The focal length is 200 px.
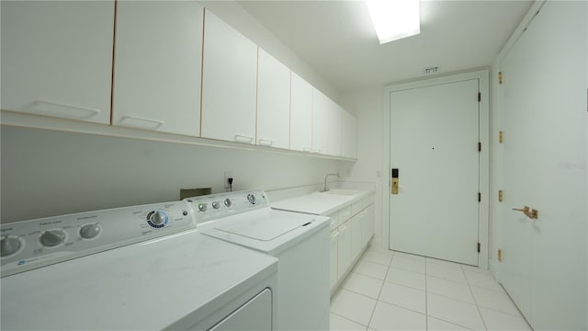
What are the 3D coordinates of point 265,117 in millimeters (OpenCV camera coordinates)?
(-193, -322, 1359)

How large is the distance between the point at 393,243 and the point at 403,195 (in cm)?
71

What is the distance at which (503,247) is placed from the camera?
6.70ft

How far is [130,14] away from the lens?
29.6 inches

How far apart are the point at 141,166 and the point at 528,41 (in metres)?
2.80

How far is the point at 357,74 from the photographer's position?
9.07 ft

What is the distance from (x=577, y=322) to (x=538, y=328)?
48 cm

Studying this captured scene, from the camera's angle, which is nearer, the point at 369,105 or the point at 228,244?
the point at 228,244

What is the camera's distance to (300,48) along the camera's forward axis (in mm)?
2182

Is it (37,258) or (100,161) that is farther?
(100,161)

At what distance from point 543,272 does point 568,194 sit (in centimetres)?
61

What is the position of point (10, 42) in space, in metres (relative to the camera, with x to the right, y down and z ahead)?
(-0.75, -0.32, 0.54)

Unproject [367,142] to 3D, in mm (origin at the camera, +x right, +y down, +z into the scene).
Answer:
(1155, -351, 3184)

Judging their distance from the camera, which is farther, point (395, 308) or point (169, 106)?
point (395, 308)

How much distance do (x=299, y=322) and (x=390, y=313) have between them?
110cm

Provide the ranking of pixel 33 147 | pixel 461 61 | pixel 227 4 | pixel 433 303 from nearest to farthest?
1. pixel 33 147
2. pixel 227 4
3. pixel 433 303
4. pixel 461 61

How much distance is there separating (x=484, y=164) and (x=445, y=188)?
0.50 metres

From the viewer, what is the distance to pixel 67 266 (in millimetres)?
680

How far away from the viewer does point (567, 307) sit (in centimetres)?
116

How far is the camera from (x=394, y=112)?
2961mm

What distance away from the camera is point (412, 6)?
1.51 m

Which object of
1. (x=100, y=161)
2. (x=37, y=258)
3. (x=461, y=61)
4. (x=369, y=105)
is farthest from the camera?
(x=369, y=105)

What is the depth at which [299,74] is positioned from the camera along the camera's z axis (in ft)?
7.75
